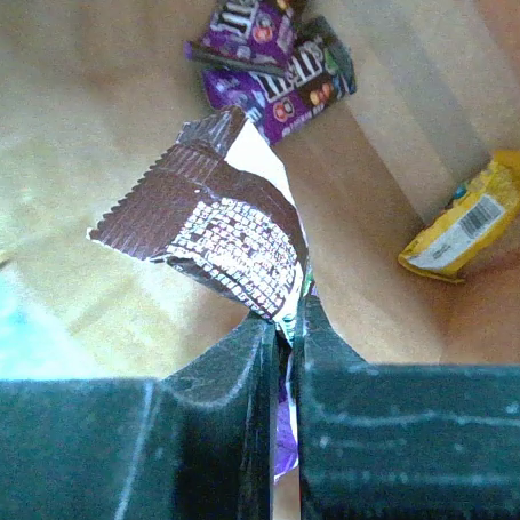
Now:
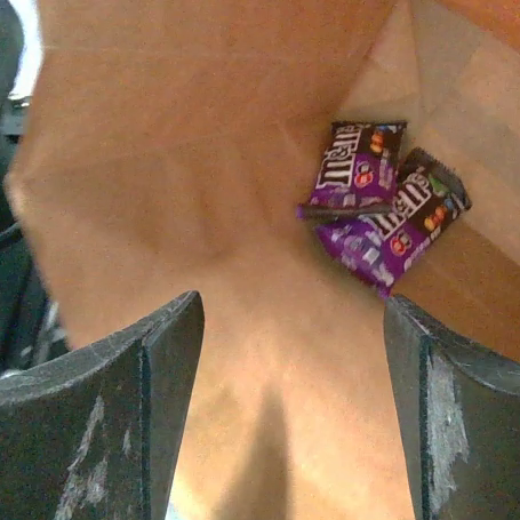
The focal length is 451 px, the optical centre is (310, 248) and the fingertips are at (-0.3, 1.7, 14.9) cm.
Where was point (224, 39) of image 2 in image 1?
out of view
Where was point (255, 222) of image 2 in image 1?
[138, 47]
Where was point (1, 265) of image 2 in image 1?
out of view
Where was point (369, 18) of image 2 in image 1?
out of view
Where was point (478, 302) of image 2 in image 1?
[338, 180]
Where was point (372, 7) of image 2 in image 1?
out of view
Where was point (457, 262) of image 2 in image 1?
[330, 142]
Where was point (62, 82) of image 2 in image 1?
out of view
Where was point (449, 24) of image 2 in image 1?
out of view
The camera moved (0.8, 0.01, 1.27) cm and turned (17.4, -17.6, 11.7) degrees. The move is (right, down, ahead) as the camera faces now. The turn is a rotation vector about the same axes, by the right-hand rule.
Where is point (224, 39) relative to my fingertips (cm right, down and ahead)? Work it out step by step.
In image 1: out of view, so can't triangulate
Depth by eye ~ 19.7 cm
Right of the camera = (x - centre x) * depth / focal length = (224 - 310) * 19.7 / 451 = -3.8 cm
Down from the camera = (y - centre y) * depth / focal length = (39 - 248) * 19.7 / 451 = -9.1 cm
Offset = (right, down, depth) - fingertips = (-3.8, -9.1, 19.7) - (-0.3, 1.7, 14.9) = (-3.5, -10.8, 4.8) cm
Between the fingers? no
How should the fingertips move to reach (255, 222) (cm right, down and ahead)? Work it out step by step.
In image 1: (138, 47)
Lens distortion: small, but there's too little parallax to triangulate reliably
Depth by eye ~ 26.4 cm
Right of the camera = (x - centre x) * depth / focal length = (255 - 310) * 26.4 / 451 = -3.2 cm
Down from the camera = (y - centre y) * depth / focal length = (222 - 248) * 26.4 / 451 = -1.5 cm
Offset = (right, down, depth) - fingertips = (-3.2, -1.5, 26.4) - (-0.3, 1.7, 14.9) = (-2.9, -3.2, 11.5) cm
Between the fingers? no
